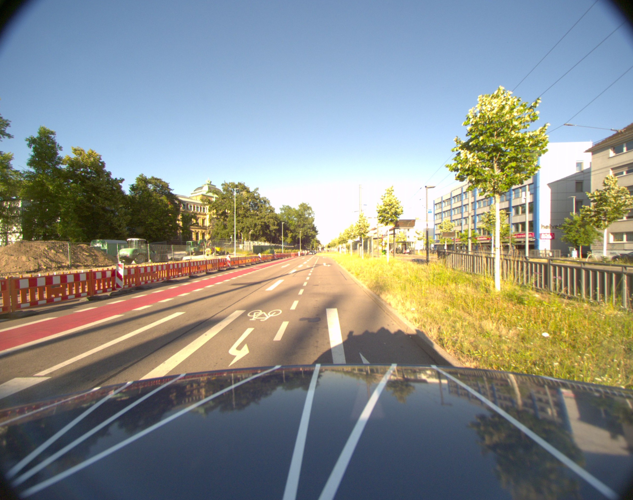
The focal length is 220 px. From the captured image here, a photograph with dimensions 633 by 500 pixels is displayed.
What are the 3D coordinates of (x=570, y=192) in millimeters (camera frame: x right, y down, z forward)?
(43351, -9758, 37978)

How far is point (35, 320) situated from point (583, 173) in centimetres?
6368

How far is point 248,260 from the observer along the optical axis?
87.9ft

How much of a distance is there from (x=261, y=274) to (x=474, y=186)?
13807mm

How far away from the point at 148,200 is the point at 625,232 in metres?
72.7

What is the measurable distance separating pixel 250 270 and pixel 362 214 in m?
13.7

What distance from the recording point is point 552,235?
125ft

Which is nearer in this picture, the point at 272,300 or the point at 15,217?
the point at 272,300

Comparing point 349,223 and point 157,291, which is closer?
point 157,291

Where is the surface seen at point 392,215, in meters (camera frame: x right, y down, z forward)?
(5.13, -2.30, 15.03)

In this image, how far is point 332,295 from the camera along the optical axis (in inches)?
316

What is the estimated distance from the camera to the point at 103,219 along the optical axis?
132 feet

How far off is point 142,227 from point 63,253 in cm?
2758

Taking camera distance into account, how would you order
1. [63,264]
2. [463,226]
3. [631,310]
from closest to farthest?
[631,310]
[63,264]
[463,226]

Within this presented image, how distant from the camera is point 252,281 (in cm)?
1250

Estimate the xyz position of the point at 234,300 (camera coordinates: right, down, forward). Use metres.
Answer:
(-2.86, 1.76, 7.83)

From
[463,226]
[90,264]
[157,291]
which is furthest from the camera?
[463,226]

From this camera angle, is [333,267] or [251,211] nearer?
[333,267]

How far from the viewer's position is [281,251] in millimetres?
57195

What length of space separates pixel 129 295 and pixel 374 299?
401 inches

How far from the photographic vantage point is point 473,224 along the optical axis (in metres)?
54.8

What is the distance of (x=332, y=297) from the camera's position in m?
7.76

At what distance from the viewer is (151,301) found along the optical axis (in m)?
8.25
